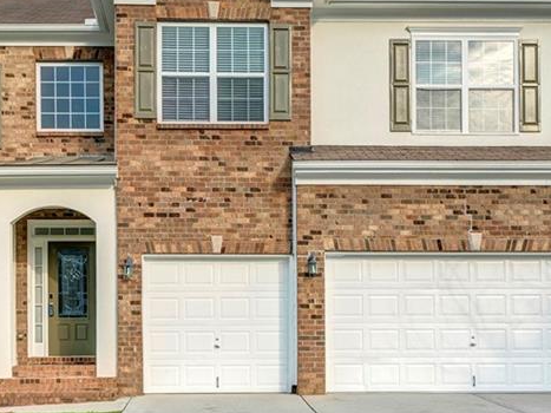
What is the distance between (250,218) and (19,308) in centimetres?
438

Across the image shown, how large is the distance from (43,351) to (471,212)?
25.0ft

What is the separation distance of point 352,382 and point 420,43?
603 cm

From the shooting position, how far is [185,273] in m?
11.7

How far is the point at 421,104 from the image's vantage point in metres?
13.3

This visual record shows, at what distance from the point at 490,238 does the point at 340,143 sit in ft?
9.76

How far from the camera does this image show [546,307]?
12.1 m

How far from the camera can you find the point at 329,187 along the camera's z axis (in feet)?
38.7

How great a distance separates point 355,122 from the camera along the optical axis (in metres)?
13.1

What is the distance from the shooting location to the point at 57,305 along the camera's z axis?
12.9 m

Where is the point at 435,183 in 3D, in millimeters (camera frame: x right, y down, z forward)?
(2528, -368, 11966)

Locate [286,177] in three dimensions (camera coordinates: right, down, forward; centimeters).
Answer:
(16, -47, 1196)

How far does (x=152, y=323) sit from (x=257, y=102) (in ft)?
13.0

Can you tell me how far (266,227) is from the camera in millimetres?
11881

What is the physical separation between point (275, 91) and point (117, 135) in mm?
2658

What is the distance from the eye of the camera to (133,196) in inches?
459

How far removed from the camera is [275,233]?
11.9m

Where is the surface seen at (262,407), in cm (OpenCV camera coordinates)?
(-19, 281, 1037)
